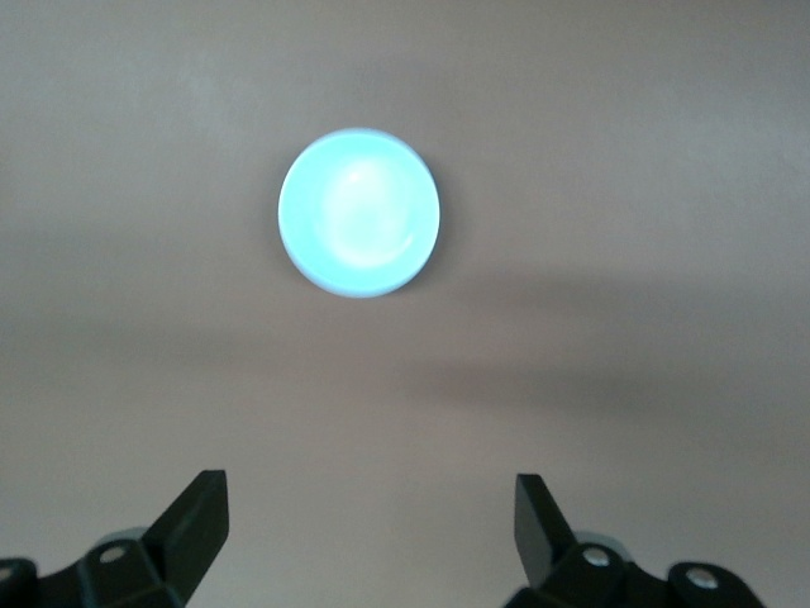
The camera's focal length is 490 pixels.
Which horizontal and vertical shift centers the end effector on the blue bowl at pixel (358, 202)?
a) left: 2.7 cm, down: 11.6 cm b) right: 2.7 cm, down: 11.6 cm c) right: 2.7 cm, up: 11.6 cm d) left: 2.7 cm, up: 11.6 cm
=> d) left: 2.7 cm, up: 11.6 cm
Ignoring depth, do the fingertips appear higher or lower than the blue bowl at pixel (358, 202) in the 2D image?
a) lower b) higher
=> a) lower
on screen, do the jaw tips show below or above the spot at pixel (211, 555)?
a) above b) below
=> a) above
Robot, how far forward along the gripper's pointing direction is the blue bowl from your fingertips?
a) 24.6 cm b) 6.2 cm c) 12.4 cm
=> a) 24.6 cm
